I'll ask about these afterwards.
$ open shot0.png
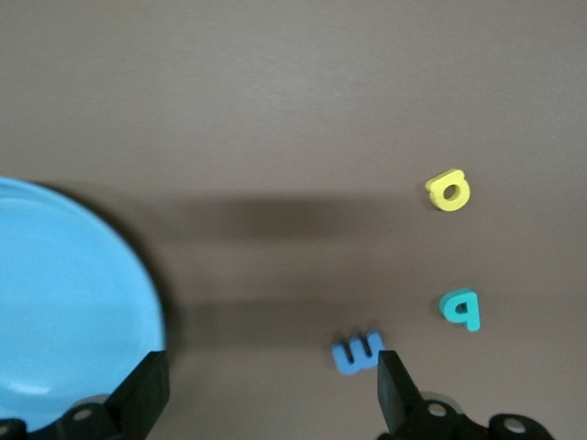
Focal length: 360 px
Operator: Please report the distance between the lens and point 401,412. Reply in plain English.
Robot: Roughly 115 mm.
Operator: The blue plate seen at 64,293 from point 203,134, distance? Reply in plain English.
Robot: Looks like 143 mm.
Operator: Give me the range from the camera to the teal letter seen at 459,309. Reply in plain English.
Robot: Its depth is about 259 mm.
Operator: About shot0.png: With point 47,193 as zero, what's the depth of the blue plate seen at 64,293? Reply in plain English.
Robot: The blue plate seen at 64,293 is 34 mm farther back.
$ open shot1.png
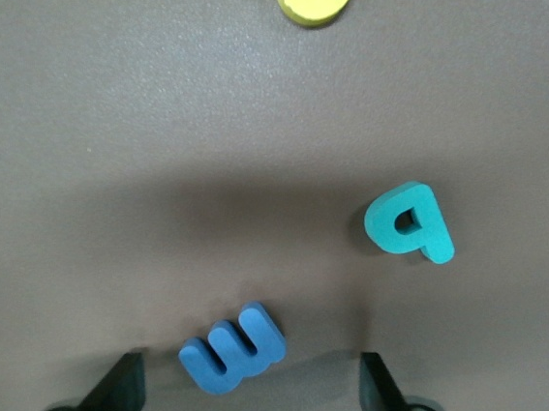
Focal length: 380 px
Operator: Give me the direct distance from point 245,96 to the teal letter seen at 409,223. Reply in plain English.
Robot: I get 76 mm.
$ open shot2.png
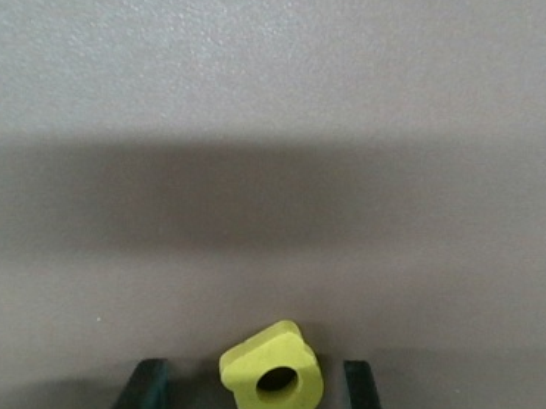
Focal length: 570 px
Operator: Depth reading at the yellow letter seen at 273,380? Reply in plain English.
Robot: 161 mm, roughly.
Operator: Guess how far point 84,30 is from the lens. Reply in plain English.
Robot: It's about 141 mm away.
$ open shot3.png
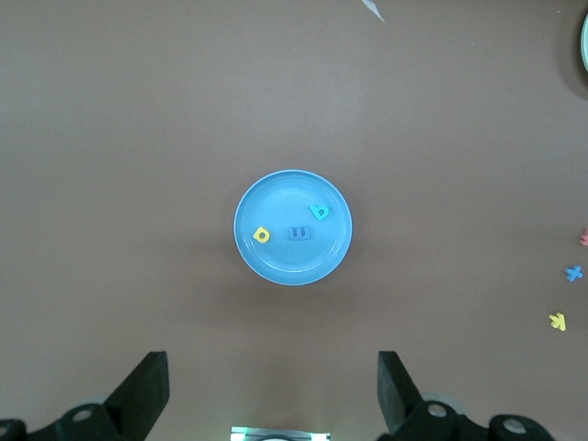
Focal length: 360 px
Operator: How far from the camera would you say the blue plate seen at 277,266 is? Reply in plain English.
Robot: Estimated at 627 mm.
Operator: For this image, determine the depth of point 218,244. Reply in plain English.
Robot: The depth is 631 mm.
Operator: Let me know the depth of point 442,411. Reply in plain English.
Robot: Estimated at 102 mm.
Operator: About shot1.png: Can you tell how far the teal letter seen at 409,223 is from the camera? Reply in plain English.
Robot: Somewhere near 140 mm.
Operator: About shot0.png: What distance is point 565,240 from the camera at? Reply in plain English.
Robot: Roughly 254 mm from the viewpoint.
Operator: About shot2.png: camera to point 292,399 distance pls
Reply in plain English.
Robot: Depth: 157 mm.
